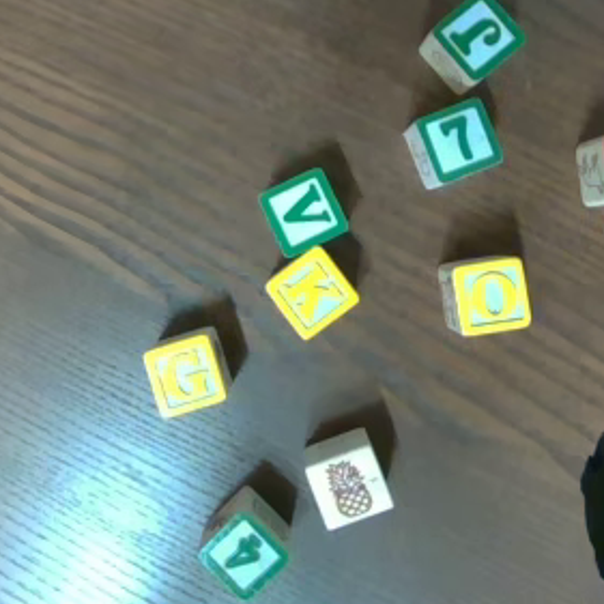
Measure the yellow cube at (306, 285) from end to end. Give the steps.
Actual size: about 3.0 cm
Opposite edges: (291, 264), (333, 321)
Size in pixels = sqrt((333 - 291)^2 + (321 - 264)^2) = 71 px
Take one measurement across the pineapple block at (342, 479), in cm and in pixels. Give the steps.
Actual size: about 3.0 cm
Opposite edges: (311, 491), (378, 467)
Size in pixels = sqrt((378 - 311)^2 + (491 - 467)^2) = 71 px
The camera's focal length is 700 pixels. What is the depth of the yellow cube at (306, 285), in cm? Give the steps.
Distance = focal length * actual size / size in pixels = 700 * 3.0 / 71 = 29.6 cm
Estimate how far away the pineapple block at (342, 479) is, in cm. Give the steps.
Distance = focal length * actual size / size in pixels = 700 * 3.0 / 71 = 29.6 cm
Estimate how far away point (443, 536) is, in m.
0.323
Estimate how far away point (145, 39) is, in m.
0.338
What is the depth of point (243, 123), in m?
0.334
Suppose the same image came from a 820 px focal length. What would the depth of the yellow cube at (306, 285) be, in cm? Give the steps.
Distance = focal length * actual size / size in pixels = 820 * 3.0 / 71 = 34.6 cm
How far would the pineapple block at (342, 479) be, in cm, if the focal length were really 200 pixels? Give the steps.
Distance = focal length * actual size / size in pixels = 200 * 3.0 / 71 = 8.5 cm
